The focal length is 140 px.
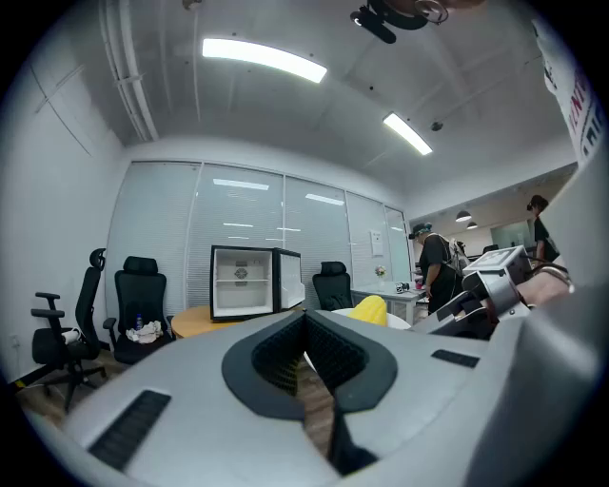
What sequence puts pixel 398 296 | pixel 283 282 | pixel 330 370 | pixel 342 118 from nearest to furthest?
pixel 330 370 < pixel 283 282 < pixel 398 296 < pixel 342 118

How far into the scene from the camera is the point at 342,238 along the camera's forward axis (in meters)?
2.091

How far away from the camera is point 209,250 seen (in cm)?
134.5

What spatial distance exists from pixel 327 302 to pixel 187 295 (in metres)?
1.423

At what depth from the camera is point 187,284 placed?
1.185 meters

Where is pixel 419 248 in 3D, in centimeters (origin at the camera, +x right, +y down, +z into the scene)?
(286.4, 17.8, 302.7)

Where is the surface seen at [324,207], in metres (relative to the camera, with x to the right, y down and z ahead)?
(0.304, -0.504, 2.083)

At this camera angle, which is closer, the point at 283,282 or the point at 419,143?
the point at 283,282

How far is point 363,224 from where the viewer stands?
2.387 metres

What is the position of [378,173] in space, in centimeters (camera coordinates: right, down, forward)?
(175.9, -162.9, 301.7)

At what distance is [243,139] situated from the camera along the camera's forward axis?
176.9cm

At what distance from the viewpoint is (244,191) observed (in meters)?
1.628

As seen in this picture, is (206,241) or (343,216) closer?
(206,241)

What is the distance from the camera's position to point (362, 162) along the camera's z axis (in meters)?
2.829

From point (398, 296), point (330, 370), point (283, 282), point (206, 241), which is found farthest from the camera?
point (206, 241)

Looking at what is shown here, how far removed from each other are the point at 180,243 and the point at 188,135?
1.572m

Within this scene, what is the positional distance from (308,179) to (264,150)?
0.797 metres

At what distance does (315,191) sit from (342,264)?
3.740ft

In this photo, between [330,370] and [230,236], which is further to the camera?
[230,236]

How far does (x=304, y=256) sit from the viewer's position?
69.51 inches

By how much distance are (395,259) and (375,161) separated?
227.0 centimetres

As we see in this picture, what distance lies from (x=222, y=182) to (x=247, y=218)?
576 millimetres

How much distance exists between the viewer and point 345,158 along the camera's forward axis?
8.567ft
